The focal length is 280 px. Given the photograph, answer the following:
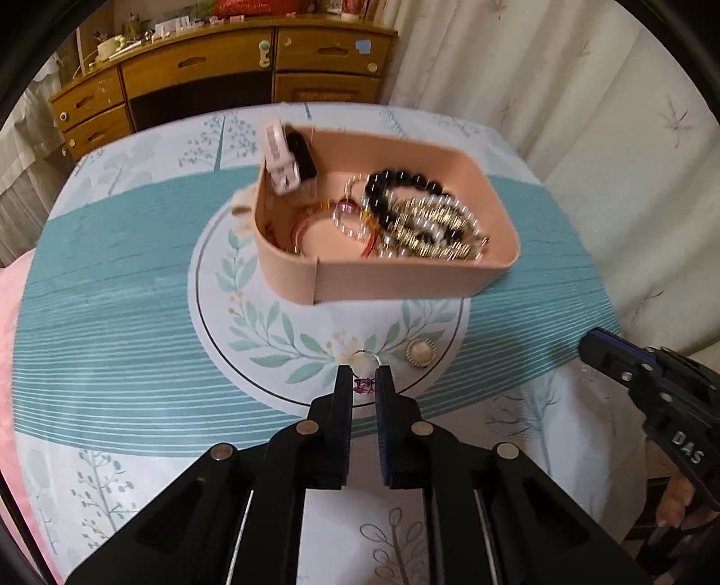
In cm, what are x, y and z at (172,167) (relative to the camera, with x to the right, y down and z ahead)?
(-18.3, -13.5, 20.3)

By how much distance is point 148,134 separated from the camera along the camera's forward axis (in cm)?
22.2

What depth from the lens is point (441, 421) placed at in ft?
0.507

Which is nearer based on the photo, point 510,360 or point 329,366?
point 329,366

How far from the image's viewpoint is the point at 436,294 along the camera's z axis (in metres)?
0.182

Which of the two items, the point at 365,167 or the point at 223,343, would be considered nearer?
the point at 223,343

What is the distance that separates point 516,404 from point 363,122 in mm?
328

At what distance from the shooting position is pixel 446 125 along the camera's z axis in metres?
0.322

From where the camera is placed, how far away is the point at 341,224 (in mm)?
198

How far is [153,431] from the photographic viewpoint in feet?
0.388

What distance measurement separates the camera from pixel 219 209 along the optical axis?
0.191 meters

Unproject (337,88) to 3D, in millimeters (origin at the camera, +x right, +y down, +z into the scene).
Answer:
(-65, -676, 672)

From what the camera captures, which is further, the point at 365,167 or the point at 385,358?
the point at 365,167

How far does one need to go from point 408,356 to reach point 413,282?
1.79 inches

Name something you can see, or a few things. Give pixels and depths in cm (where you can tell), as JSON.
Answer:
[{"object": "white watch strap", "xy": [279, 157], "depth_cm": 15.1}, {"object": "round leaf-printed mat", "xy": [269, 341], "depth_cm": 15.7}, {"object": "pink rounded jewelry tray", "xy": [405, 281], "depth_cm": 16.0}, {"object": "pink stone", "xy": [363, 383], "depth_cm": 15.0}, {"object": "black bead bracelet", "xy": [400, 186]}]

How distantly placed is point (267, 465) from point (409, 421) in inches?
1.80

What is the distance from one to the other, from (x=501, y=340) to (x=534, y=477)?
5.90 inches

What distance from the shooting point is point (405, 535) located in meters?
0.120
